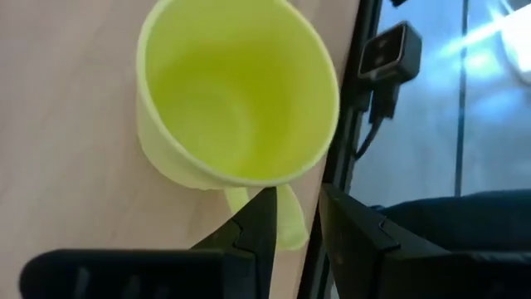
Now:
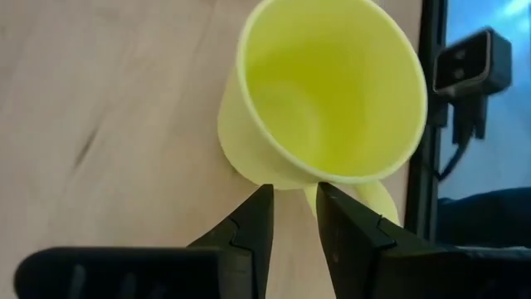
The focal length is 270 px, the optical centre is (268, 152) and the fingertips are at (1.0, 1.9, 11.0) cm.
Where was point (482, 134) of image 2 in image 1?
[392, 114]
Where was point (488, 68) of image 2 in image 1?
[400, 56]
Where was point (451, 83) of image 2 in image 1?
[372, 68]
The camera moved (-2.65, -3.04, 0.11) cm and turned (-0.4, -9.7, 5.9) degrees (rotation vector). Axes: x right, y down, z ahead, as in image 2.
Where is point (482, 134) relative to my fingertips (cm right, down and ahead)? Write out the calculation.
Match in image 1: (392, 114)
Lens distortion: small
Without the rotation = (392, 114) rotated by (0.4, 9.7, -5.9) degrees = (447, 92)
Parallax in y = 92 − 134 = -42 px
Pixels from centre = 92 − 152 = -60 px
Depth = (focal length × move down − pixels from centre × move ahead) ÷ parallax = (270 × (-3.04) − (-60) × 0.11) ÷ (-42) = (-820.8 − (-6.6)) ÷ (-42) = -814.2 ÷ (-42) = 19.4 cm
Right of the camera ≈ 15.7 cm
Down from the camera ≈ -1.3 cm
Offset = (right, down, depth) − fingertips = (15.7, -1.3, 19.4) − (1.0, 1.9, 11.0) = (14.7, -3.2, 8.4) cm
Between the fingers? no
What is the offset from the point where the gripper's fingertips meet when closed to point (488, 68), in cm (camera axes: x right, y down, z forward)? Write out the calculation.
Match in image 1: (400, 56)
Lens distortion: small
Without the rotation = (400, 56) rotated by (0.4, 9.7, -5.9) degrees = (450, 27)
Parallax in y = 27 − 68 = -41 px
Pixels from centre = 27 − 152 = -125 px
Depth = (focal length × move down − pixels from centre × move ahead) ÷ parallax = (270 × (-3.04) − (-125) × 0.11) ÷ (-41) = (-820.8 − (-13.75)) ÷ (-41) = -807.05 ÷ (-41) = 19.7 cm
Right of the camera ≈ 16.3 cm
Down from the camera ≈ -6.2 cm
Offset = (right, down, depth) − fingertips = (16.3, -6.2, 19.7) − (1.0, 1.9, 11.0) = (15.3, -8.1, 8.7) cm
Between the fingers? no
